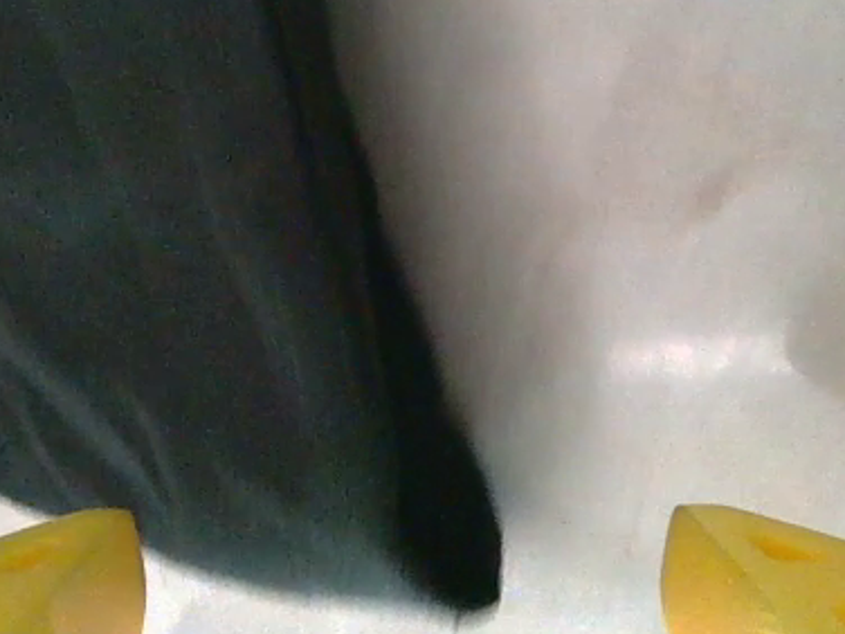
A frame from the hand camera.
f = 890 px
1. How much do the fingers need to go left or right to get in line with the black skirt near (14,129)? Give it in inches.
Left: 2.8 inches.
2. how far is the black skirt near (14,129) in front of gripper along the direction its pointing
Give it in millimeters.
89 millimeters.
